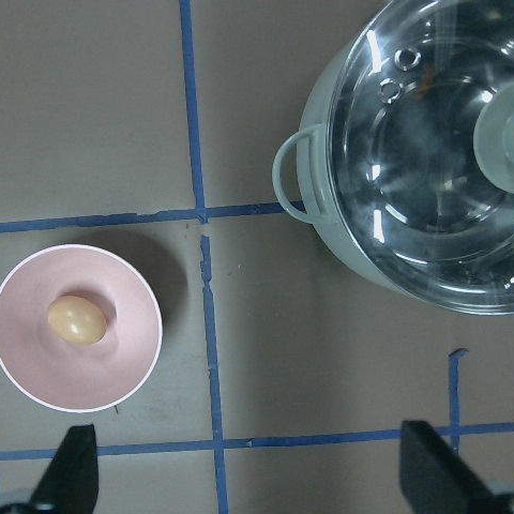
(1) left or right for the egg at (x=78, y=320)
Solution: left
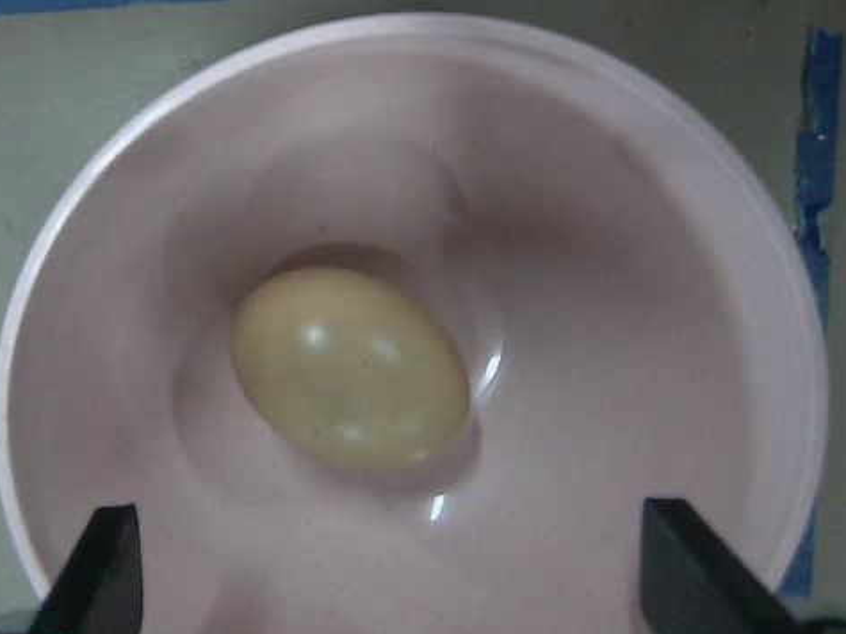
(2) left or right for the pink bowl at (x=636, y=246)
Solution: right
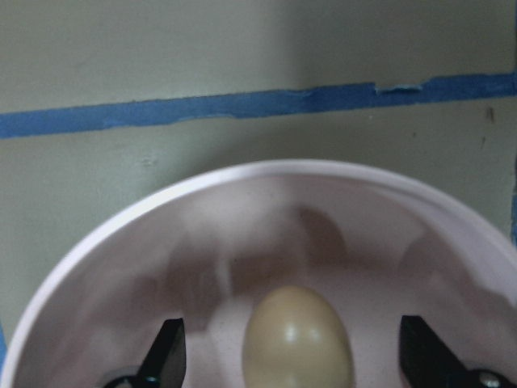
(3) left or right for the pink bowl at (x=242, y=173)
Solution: left
